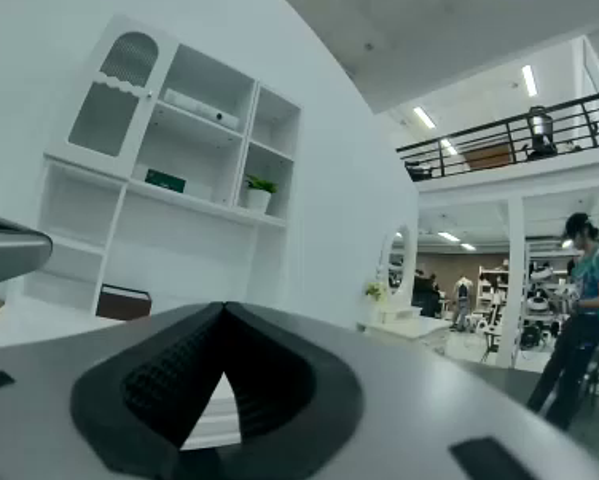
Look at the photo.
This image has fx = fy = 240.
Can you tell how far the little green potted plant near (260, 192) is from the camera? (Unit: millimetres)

About 989 mm

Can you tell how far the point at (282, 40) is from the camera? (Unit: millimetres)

About 1373 mm

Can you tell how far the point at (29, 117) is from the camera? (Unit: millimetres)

About 446 mm

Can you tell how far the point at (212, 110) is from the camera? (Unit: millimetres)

About 808 mm

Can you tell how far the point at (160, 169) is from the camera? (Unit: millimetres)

About 890 mm

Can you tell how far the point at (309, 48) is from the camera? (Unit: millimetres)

About 1572 mm

